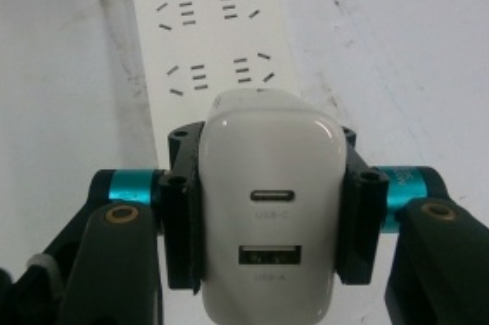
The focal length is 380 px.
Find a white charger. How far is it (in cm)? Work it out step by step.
Pixel: (272, 142)
Edges: (204, 207), (337, 214)
Apparent size = √((337 − 204)² + (214 − 207)²) = 133 px
True size ≈ 3.2 cm
Depth = focal length × true size ÷ apparent size = 380 × 3.2 ÷ 133 = 9.1 cm
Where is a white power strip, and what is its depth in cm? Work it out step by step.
Pixel: (208, 9)
Edges: (146, 67), (287, 46)
Apparent size = √((287 − 146)² + (67 − 46)²) = 143 px
True size ≈ 8.4 cm
Depth = focal length × true size ÷ apparent size = 380 × 8.4 ÷ 143 = 22.3 cm
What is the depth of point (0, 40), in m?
0.248
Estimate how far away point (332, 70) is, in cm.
25.2
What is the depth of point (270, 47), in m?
0.221
